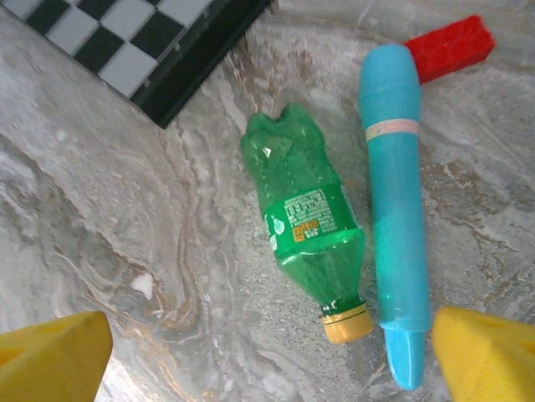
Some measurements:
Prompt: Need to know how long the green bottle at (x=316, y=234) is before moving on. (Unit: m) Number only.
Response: 0.149

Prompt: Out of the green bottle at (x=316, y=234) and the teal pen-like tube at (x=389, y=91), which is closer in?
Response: green bottle

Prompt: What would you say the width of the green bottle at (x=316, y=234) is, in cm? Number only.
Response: 5.5

